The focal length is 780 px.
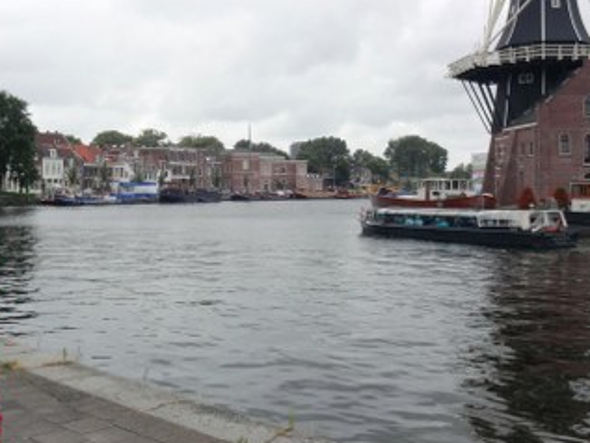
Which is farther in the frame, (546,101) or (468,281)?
(546,101)

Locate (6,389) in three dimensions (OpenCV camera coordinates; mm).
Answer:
(-3074, 1804, 8083)

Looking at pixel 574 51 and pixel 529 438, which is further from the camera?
pixel 574 51

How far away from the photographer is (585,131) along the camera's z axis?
68.4m

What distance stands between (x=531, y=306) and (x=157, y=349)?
12268 mm

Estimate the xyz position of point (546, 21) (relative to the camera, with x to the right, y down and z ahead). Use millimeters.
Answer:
(22030, -17822, 71226)

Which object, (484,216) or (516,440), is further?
(484,216)

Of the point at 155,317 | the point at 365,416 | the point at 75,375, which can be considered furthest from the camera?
the point at 155,317

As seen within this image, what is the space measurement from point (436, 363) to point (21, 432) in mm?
9263

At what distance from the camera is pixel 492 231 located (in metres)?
48.0

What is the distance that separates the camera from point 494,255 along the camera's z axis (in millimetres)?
42324

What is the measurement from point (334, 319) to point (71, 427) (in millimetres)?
13005

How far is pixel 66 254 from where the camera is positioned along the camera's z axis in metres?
36.8

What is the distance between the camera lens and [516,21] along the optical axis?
2856 inches

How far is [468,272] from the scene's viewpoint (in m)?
32.9

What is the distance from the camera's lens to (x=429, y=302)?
2339cm

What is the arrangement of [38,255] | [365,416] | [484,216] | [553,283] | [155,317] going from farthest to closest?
1. [484,216]
2. [38,255]
3. [553,283]
4. [155,317]
5. [365,416]

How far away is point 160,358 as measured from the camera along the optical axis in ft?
45.9

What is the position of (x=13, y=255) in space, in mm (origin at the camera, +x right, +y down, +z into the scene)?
(-13028, 1637, 34857)

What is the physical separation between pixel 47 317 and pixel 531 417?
37.5 ft

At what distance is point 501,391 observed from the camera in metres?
12.5

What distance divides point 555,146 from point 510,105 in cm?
889

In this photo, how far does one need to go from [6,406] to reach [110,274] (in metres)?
21.5
